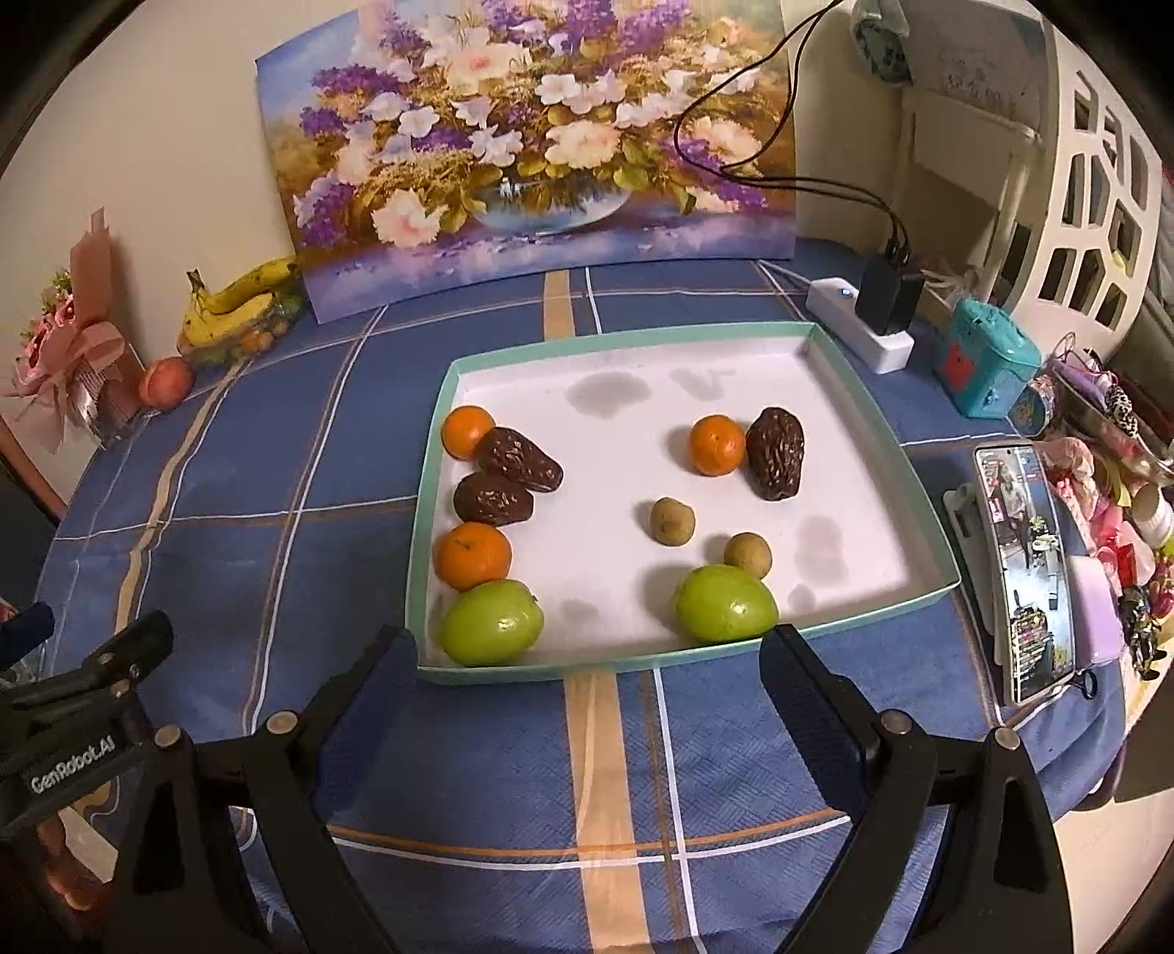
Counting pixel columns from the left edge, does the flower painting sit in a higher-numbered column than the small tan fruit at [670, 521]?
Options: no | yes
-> no
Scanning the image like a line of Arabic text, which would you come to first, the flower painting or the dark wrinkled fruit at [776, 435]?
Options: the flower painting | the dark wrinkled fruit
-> the dark wrinkled fruit
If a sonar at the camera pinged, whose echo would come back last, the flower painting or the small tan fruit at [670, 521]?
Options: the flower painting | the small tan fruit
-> the flower painting
